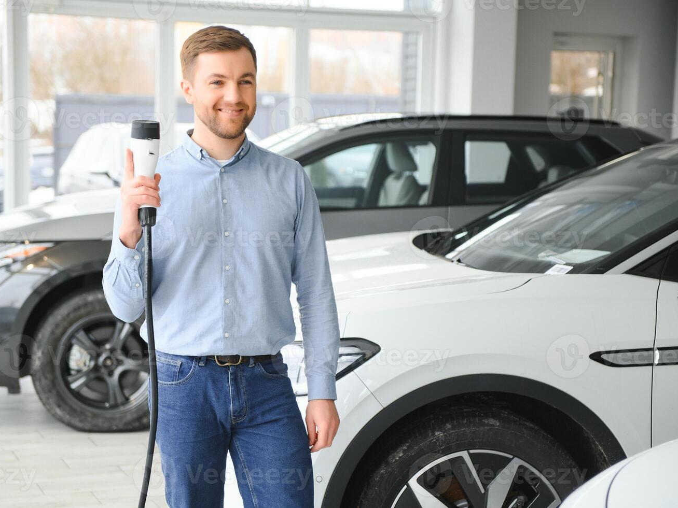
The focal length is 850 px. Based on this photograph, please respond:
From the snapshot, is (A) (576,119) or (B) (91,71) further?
(B) (91,71)

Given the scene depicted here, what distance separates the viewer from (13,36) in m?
8.52

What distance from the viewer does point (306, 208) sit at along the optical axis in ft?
6.87

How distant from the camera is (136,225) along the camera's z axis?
1.82 meters

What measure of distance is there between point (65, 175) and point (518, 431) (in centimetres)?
730

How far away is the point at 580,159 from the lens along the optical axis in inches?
220

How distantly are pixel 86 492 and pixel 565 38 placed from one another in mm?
8913

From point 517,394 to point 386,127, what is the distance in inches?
121

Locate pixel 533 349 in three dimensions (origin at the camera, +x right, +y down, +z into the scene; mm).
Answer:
(581, 285, 2542)

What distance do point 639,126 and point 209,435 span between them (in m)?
10.2

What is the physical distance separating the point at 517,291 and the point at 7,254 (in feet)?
9.92

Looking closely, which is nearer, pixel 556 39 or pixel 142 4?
pixel 142 4

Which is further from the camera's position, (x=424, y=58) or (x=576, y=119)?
(x=424, y=58)

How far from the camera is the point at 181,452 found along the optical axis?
77.5 inches

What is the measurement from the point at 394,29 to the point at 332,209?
17.9 feet

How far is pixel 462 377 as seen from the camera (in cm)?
253

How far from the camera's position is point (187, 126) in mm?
9153

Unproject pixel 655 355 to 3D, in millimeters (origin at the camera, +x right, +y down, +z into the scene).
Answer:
(952, 305, 2556)

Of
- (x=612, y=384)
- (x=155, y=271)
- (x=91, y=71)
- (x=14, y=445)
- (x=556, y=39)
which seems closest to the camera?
(x=155, y=271)

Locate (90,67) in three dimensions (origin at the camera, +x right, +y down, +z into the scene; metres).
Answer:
(-2.62, -1.96, 8.87)

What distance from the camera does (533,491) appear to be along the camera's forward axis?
2.59 meters

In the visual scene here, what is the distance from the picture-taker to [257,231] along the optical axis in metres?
2.01

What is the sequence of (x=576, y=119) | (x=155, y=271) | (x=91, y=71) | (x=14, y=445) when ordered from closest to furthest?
(x=155, y=271), (x=14, y=445), (x=576, y=119), (x=91, y=71)
